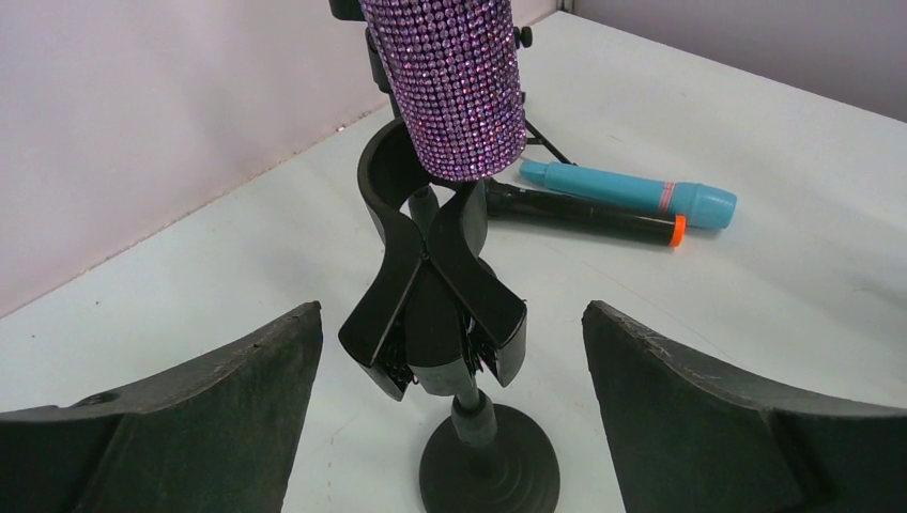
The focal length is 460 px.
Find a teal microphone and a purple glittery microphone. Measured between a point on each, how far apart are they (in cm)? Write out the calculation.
Teal microphone: pixel (701, 202), depth ≈ 46.7 cm
Purple glittery microphone: pixel (445, 43), depth ≈ 11.0 cm
Gap across the image ≈ 25.2 cm
Depth gap = 46.7 - 11.0 = 35.7 cm
Straight-line distance = √(gap across the image² + depth gap²) = √(25.2² + 35.7²) = 43.7 cm
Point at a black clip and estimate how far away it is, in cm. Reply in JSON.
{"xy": [435, 320], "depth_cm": 13.4}
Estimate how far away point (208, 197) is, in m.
0.64
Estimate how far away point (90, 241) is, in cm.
57.1
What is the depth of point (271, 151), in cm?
66.7
